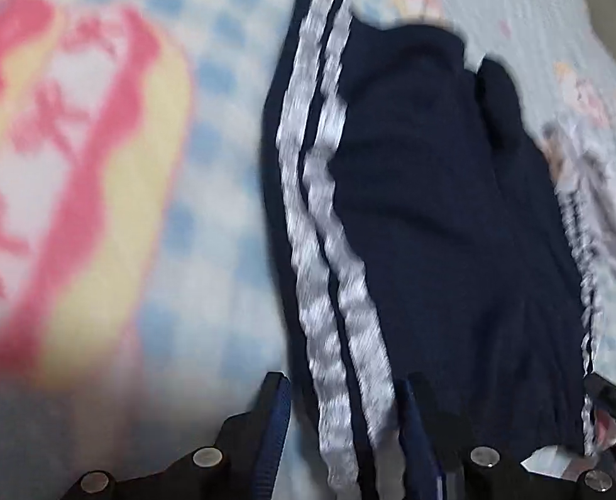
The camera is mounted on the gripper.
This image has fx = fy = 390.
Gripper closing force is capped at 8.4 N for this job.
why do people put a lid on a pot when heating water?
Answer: It traps heat and steam so the water boils faster.
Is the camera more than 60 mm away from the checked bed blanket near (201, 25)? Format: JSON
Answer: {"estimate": true}
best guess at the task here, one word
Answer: Folding
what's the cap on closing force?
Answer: 8.4 N
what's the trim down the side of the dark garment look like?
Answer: Two shiny silvery-white stripes run side by side, a bit puckered.
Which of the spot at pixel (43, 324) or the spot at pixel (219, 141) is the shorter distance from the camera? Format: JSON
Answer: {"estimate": "spot at pixel (43, 324)"}
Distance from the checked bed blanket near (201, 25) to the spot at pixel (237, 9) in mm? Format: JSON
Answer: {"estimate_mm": 24}
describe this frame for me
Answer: A dark navy garment lies on colorful patterned bedding, with black gripper parts showing along the bottom edge.
